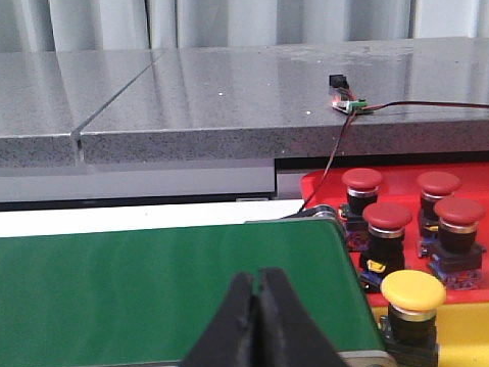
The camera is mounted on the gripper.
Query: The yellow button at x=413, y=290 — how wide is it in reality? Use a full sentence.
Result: Side to side, the width of the yellow button at x=413, y=290 is about 3.8 cm.
